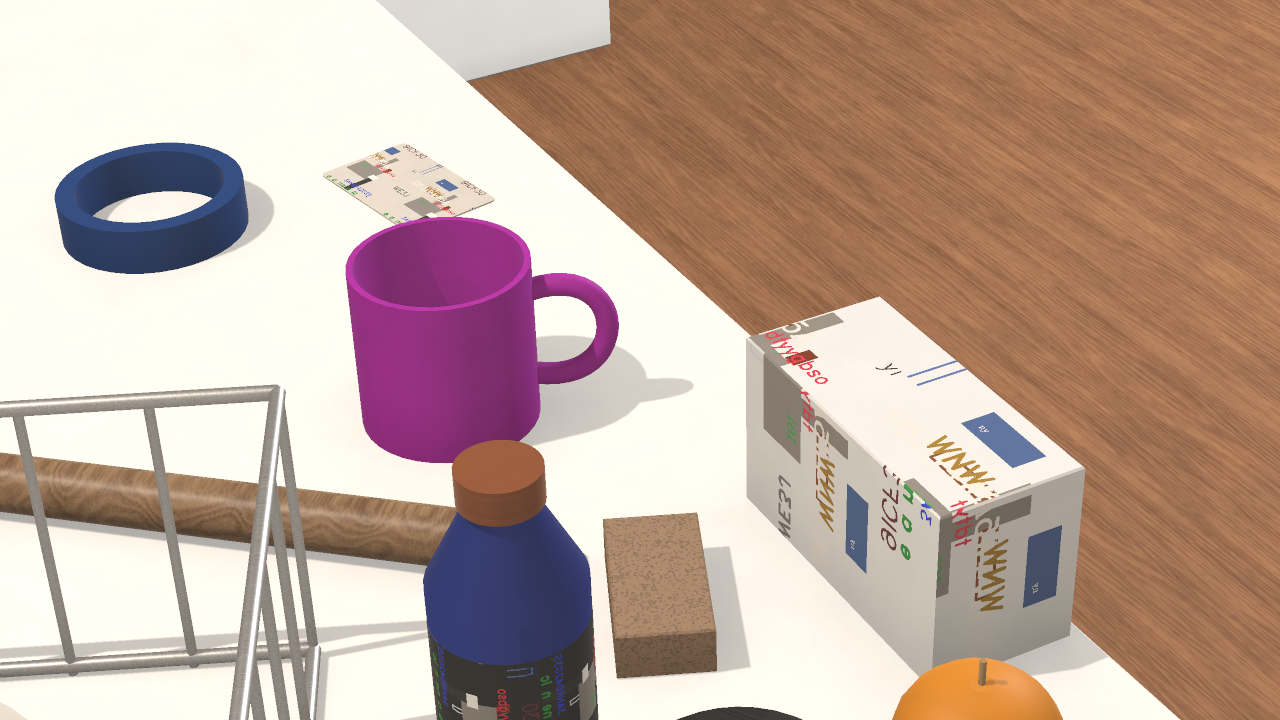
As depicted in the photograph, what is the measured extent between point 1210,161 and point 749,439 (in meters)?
1.81

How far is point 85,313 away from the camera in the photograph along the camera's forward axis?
1.10 meters

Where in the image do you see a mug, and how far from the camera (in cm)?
[461, 350], 96.1 cm

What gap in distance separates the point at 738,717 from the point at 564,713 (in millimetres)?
69

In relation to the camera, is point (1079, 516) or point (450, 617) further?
point (1079, 516)

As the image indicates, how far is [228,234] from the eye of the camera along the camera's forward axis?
115.2cm

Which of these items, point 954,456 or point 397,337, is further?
point 397,337

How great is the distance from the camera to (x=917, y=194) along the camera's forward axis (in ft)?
8.47

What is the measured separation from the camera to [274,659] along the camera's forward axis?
76.1 centimetres

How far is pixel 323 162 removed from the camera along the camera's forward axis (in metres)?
1.23

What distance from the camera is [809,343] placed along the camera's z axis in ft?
2.99

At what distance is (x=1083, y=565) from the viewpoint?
2.01 meters

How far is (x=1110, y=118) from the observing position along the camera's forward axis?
8.942 ft

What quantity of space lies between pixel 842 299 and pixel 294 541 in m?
1.59

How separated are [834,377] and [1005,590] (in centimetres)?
10.8

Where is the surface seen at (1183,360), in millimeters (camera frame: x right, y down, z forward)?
(544, 1, 2280)

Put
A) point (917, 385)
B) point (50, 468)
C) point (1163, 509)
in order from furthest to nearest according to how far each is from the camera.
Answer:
1. point (1163, 509)
2. point (50, 468)
3. point (917, 385)

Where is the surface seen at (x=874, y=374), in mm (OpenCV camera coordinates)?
(92, 6, 892)
